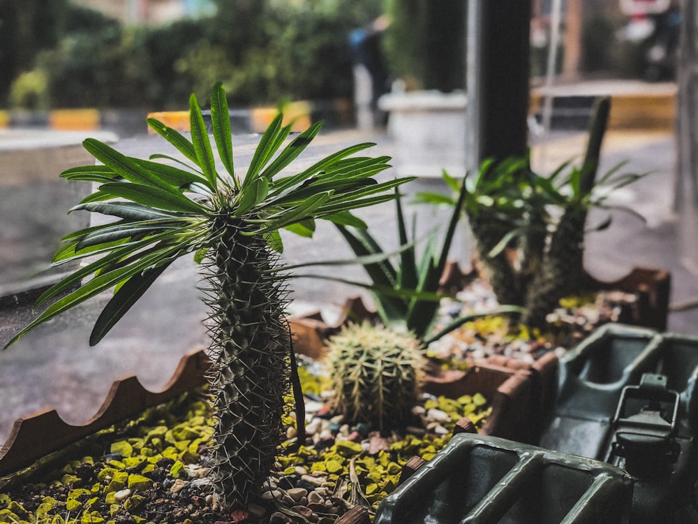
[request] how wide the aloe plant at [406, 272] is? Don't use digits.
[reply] Twenty-four centimetres.
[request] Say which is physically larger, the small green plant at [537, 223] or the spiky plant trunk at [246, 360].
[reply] The small green plant.
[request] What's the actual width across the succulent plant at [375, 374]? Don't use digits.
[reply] Thirteen centimetres.
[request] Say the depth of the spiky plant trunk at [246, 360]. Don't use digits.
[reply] One hundred thirteen centimetres.
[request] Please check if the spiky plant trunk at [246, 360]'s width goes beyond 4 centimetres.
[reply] Yes.
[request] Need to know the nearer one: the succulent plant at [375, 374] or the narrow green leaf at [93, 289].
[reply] The narrow green leaf.
